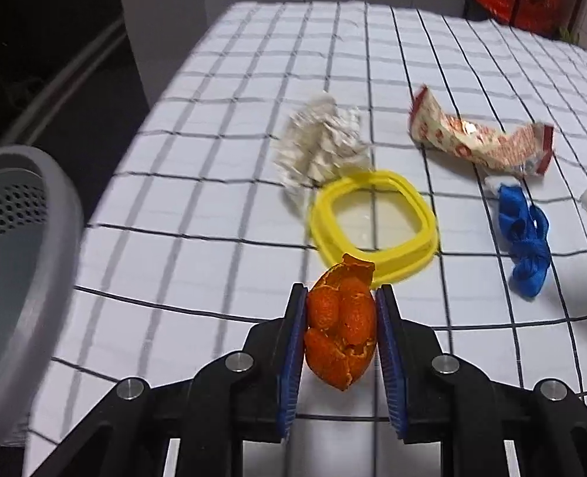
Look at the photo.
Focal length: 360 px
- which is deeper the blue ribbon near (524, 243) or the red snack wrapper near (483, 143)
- The red snack wrapper.
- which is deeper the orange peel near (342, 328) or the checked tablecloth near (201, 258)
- The checked tablecloth.
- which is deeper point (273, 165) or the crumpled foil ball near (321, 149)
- Point (273, 165).
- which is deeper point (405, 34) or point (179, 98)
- Point (405, 34).
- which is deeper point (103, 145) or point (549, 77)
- Point (103, 145).
